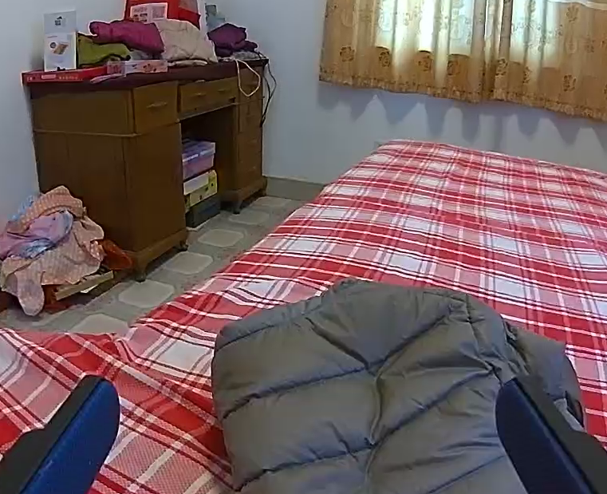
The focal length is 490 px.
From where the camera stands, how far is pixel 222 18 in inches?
100.42

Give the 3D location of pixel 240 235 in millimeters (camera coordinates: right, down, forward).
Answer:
(-300, -53, 2327)

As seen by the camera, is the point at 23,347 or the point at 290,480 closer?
the point at 290,480

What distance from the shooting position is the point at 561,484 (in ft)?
0.24

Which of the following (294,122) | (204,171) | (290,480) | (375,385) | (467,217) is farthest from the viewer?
(294,122)

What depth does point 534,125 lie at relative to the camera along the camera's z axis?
219.8 centimetres

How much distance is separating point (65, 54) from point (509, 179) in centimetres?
170.5

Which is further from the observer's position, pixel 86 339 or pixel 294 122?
pixel 294 122

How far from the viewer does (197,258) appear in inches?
82.12

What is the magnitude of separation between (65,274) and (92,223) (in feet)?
0.85

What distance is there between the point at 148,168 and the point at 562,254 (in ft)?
5.00

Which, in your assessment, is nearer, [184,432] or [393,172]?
[184,432]

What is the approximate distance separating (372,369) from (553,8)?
227.1 centimetres

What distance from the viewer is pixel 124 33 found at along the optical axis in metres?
1.82

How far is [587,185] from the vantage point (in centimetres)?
123.1

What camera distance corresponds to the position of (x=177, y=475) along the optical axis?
350mm

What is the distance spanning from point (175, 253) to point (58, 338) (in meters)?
1.65

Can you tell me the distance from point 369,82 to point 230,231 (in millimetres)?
1026

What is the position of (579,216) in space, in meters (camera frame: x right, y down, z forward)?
(0.624, -0.066, 0.983)

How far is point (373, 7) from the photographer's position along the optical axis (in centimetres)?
223.0

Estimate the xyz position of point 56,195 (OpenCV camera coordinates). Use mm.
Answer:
(-972, -197, 1748)

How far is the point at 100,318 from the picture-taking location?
1623 millimetres

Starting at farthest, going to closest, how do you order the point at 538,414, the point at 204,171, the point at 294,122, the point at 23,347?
the point at 294,122 → the point at 204,171 → the point at 23,347 → the point at 538,414
